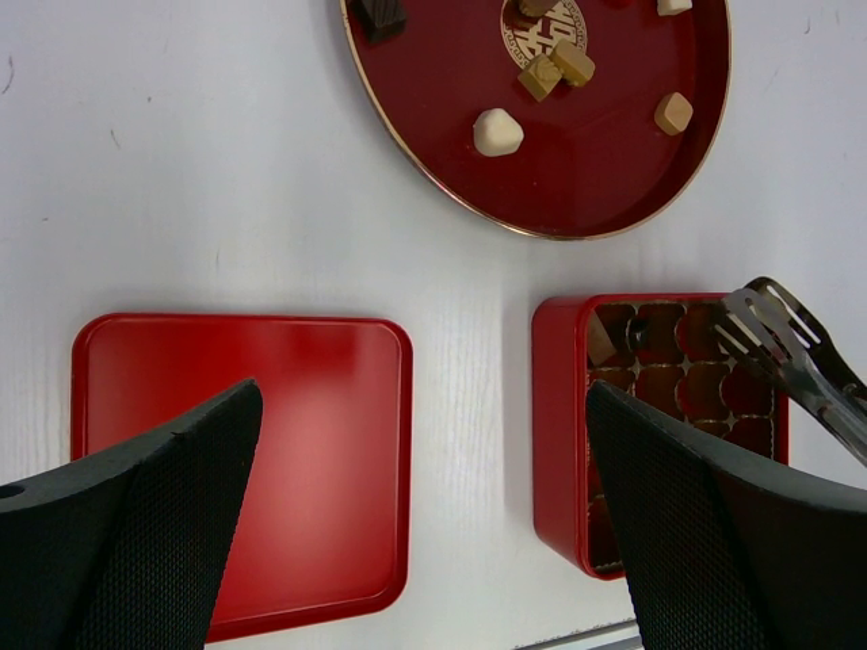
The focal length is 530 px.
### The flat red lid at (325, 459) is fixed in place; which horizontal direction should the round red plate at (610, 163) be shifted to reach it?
left

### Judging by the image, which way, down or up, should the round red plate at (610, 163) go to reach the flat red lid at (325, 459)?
down

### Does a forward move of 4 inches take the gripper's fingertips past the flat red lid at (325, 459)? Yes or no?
yes

